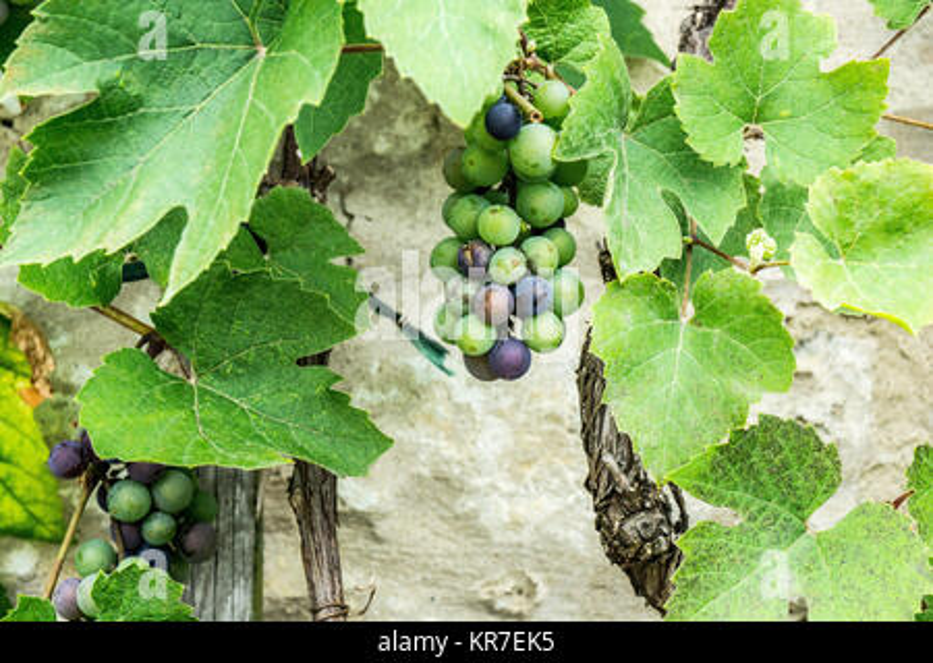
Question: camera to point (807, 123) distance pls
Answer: 52.4 centimetres

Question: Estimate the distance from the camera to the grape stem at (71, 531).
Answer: 58.7 centimetres

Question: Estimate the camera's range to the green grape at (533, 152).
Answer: 51.0 centimetres

